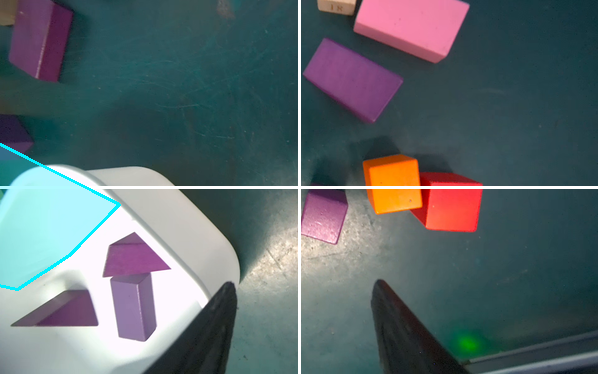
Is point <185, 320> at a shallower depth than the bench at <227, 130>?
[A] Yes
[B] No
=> [B]
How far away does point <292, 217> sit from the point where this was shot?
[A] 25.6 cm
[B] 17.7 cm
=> [B]
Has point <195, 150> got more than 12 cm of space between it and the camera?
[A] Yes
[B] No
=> [A]
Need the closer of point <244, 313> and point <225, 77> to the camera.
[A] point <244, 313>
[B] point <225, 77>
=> [B]
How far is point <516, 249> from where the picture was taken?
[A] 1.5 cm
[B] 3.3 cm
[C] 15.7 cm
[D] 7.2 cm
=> [C]
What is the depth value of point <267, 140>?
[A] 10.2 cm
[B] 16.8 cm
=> [B]
